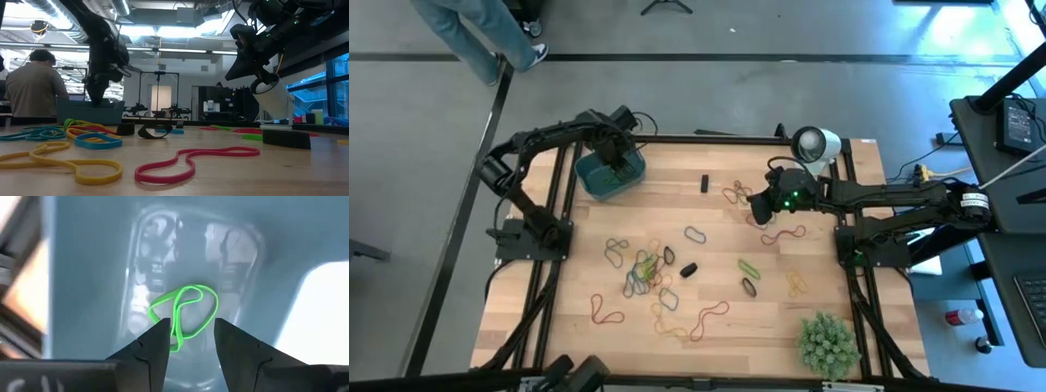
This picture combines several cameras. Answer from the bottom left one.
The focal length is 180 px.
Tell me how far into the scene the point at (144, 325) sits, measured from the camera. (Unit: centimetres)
It's 17.6 centimetres away.
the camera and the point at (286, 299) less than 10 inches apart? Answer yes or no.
Yes.
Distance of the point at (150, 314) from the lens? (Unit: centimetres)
The point at (150, 314) sits about 17.2 centimetres away.
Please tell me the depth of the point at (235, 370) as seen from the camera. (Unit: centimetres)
Looks like 7.9 centimetres.
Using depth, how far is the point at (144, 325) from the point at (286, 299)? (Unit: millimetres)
136 millimetres or so.
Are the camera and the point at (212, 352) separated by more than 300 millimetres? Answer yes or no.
No.
